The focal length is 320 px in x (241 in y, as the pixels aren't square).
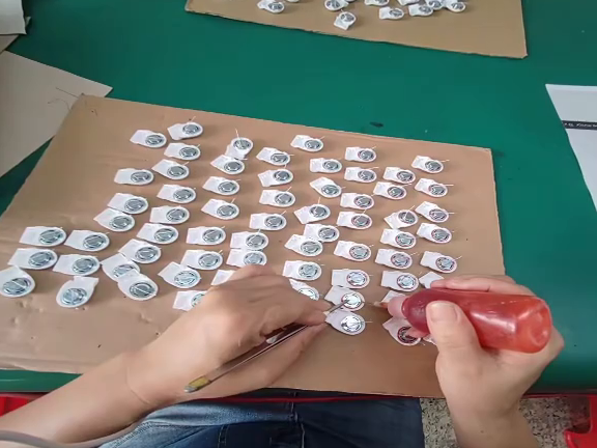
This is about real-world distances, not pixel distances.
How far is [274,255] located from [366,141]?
185 millimetres

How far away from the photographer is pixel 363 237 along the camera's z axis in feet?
0.911

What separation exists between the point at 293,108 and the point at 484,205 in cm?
24.1

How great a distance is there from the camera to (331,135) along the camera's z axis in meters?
0.341

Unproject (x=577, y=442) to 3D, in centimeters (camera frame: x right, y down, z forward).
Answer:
(85.4, 88.3, 82.8)

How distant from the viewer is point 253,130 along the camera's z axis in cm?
34.1

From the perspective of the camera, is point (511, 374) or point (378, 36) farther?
point (378, 36)

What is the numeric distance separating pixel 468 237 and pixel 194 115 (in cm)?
30.2

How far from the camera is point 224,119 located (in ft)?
1.120

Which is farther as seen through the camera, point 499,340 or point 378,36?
point 378,36

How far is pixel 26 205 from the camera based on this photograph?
11.05 inches

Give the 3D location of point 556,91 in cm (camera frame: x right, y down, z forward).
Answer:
(30.9, -20.6, 39.5)

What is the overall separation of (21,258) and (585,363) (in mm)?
460

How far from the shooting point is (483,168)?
331 mm

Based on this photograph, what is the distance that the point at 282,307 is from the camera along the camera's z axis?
0.168 metres

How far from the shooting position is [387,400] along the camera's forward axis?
0.360 meters

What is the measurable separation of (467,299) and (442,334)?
2.7cm

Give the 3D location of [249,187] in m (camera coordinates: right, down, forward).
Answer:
(-0.043, -0.042, 0.303)

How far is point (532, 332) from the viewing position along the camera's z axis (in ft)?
0.456

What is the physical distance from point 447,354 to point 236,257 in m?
0.174
